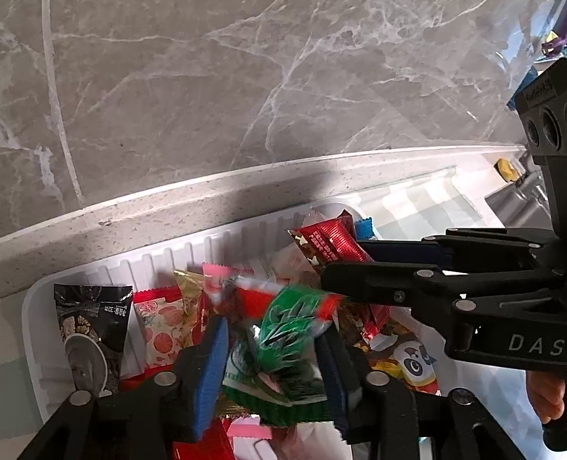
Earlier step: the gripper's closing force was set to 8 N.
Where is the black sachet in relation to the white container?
Inside it, at the left end
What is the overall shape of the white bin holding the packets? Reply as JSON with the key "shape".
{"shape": "rectangular with rounded corners"}
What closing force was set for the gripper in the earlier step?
The gripper's closing force was set to 8 N.
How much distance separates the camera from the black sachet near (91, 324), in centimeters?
13.0
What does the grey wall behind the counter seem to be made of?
It seems to be made of marble or marble-look tile.
